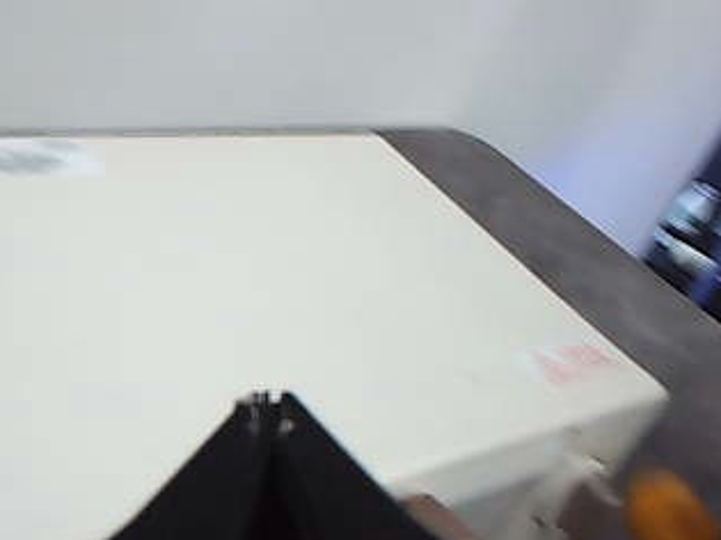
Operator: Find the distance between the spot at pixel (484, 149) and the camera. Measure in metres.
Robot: 1.057 metres
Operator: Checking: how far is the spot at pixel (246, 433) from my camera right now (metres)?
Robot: 0.116 metres
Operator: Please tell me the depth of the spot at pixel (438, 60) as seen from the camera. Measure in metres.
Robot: 0.995 metres
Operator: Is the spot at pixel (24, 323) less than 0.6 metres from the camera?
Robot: yes
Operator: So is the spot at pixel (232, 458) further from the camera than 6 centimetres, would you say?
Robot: yes
